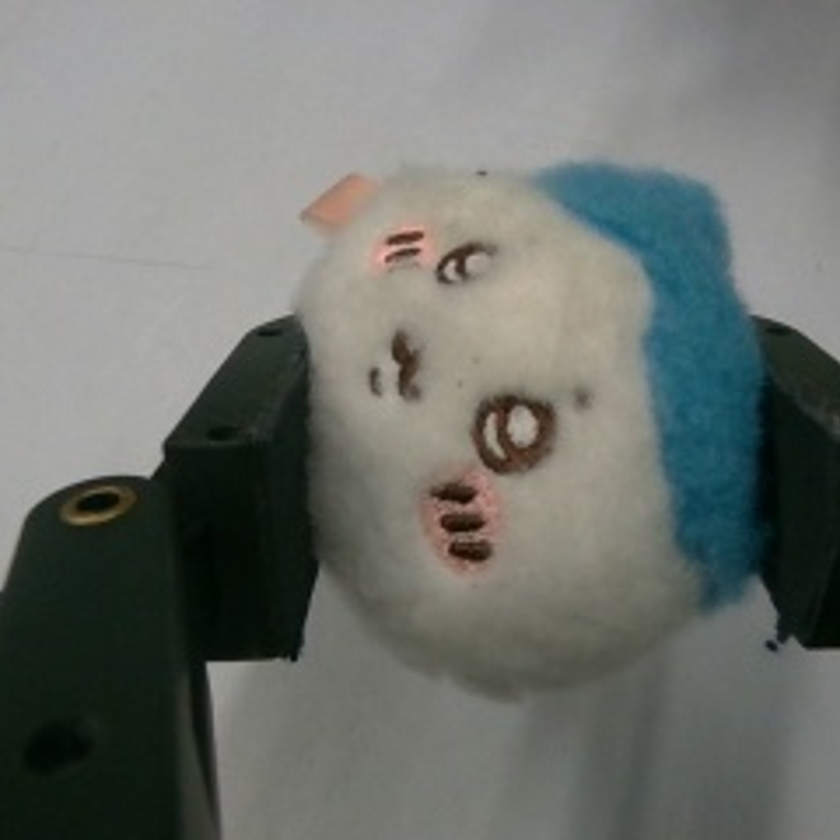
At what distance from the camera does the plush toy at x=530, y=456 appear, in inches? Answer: That's 2.9in.
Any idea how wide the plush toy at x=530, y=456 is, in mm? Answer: roughly 49mm
